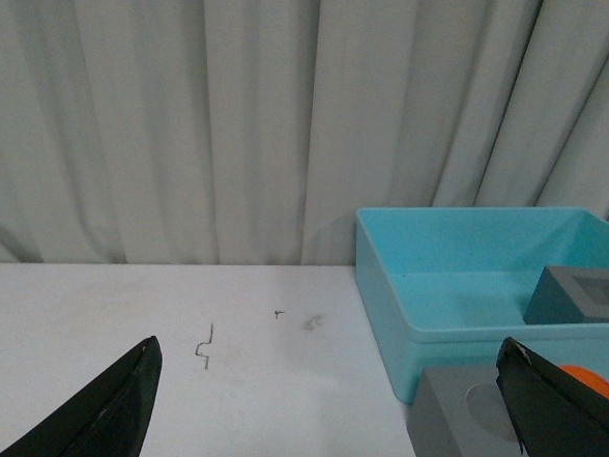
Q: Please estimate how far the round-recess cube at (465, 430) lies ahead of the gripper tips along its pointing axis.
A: Something like 0.105 m.
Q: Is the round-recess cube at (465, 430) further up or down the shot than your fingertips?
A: In the shot, the round-recess cube at (465, 430) appears further down.
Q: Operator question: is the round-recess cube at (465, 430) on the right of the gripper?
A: yep
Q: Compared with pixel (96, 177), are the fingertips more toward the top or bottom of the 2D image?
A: The fingertips are nearer the bottom of the 2D image than pixel (96, 177).
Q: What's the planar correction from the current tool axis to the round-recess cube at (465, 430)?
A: Go 0.115 m to the right and 0.174 m down.
